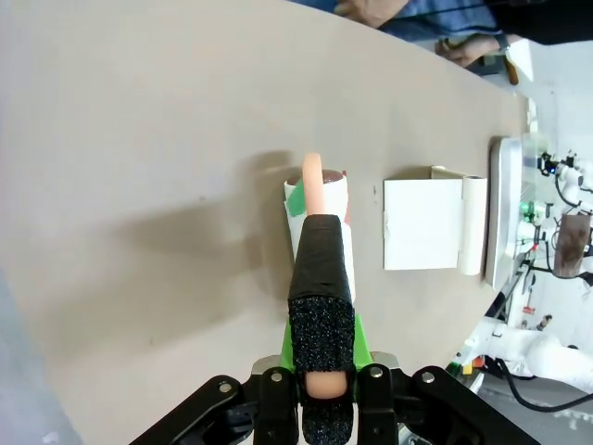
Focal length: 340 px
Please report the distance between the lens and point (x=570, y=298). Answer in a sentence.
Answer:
Along the camera's viewing axis, point (x=570, y=298) is 2.738 m out.
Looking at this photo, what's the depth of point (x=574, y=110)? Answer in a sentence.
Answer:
Relative to the camera, point (x=574, y=110) sits at a depth of 2.415 m.
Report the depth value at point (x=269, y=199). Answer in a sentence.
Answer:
Point (x=269, y=199) is at a depth of 0.246 m.
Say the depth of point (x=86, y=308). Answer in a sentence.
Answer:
Along the camera's viewing axis, point (x=86, y=308) is 0.164 m out.
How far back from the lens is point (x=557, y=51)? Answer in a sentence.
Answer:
The camera depth at point (x=557, y=51) is 2.343 m.
